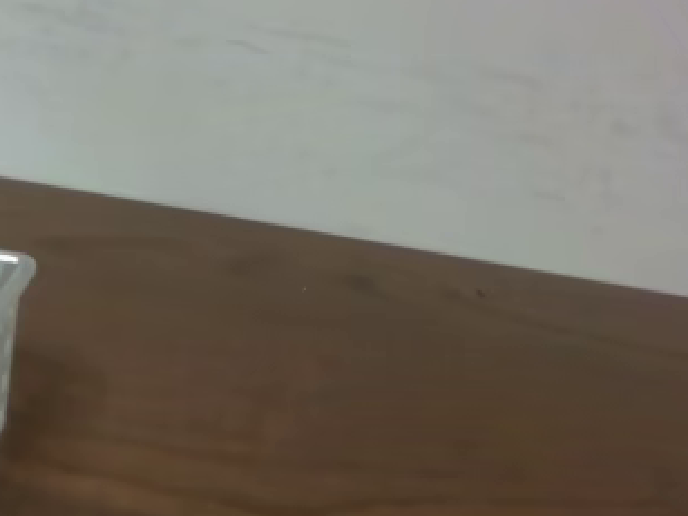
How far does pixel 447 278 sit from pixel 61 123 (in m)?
0.336

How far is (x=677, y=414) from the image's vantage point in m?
0.505

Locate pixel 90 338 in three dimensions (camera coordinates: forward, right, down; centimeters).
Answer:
(41.1, -15.0, 4.7)

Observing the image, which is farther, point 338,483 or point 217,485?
point 338,483

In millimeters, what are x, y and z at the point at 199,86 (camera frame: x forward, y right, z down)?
(564, -113, -134)

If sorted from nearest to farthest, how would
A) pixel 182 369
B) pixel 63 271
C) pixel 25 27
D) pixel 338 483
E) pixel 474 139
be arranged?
pixel 338 483 → pixel 182 369 → pixel 63 271 → pixel 25 27 → pixel 474 139

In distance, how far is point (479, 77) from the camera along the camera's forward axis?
1.917 ft

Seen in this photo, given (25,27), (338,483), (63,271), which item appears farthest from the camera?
(25,27)

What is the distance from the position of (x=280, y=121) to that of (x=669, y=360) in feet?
1.102

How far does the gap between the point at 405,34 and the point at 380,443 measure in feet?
1.026

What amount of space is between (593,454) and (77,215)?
0.395m

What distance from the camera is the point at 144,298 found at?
46.7 centimetres

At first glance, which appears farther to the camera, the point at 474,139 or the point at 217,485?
the point at 474,139

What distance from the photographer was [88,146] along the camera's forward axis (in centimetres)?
57.6

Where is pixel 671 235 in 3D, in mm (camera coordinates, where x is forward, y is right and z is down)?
(659, 262, -16)

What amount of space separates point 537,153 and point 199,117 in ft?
0.875

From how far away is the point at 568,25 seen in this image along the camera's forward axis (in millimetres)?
574

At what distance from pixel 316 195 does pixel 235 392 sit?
0.249m

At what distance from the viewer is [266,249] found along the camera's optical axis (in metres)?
0.579

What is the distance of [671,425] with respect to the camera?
48.9 centimetres

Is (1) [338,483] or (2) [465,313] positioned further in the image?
(2) [465,313]

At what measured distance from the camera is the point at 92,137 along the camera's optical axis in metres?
0.573

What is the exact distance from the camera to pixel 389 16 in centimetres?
55.7
